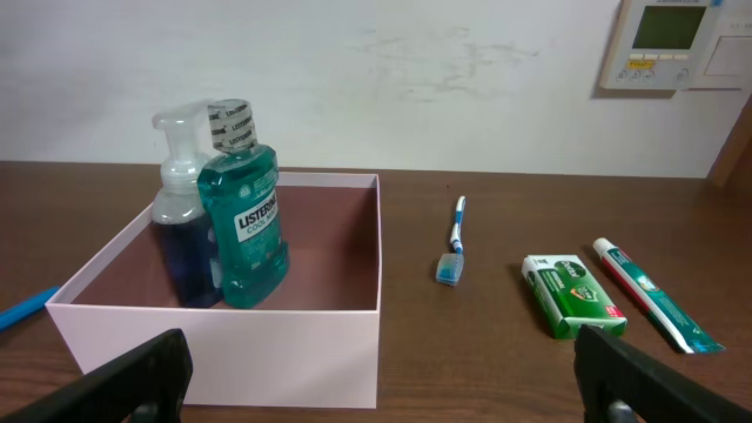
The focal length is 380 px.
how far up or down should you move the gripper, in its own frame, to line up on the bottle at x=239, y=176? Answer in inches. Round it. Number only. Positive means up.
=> -1
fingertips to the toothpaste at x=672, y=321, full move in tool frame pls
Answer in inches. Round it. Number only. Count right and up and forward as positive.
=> (10, -6, 7)
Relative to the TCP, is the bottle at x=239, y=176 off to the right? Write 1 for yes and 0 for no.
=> 0
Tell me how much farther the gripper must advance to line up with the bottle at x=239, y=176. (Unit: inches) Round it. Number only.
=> 8
